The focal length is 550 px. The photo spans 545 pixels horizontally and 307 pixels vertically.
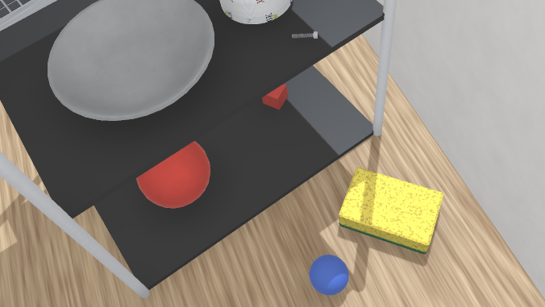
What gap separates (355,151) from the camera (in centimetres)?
64.7

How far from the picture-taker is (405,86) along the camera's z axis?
1.430 m

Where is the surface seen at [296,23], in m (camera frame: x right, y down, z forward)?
(0.021, -0.116, 0.485)

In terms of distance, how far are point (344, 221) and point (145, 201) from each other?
0.230 metres

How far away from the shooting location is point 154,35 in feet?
1.612

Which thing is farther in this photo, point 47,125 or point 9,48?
point 9,48

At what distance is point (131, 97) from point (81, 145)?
0.056 m

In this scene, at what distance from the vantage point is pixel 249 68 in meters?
0.466

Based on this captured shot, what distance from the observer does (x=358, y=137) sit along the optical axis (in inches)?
25.51

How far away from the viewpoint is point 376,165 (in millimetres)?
635

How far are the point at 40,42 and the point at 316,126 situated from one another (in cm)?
31.9

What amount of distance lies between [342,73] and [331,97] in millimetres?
44

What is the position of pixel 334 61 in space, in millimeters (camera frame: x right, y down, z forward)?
(82, -121, 716)

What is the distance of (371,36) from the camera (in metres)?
1.519

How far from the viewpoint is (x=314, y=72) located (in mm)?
702
